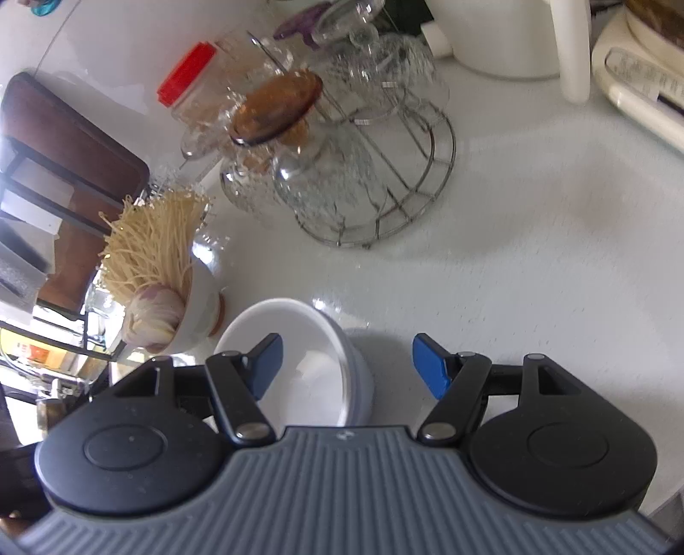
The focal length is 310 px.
The front-to-back separation from pixel <402, 47> back to pixel <141, 86> is 12.1 centimetres.
Pixel <328, 188> lies at roughly 19.1 centimetres from the camera.
In this image, the depth of pixel <381, 358> is roughly 21.4 centimetres.
From the viewpoint of this photo, pixel <221, 408> is 6.3 centimetres away.
Pixel <300, 289> is at a depth of 27.5 centimetres.
Along the camera's viewing axis, pixel <246, 200> is 23.8 centimetres out.
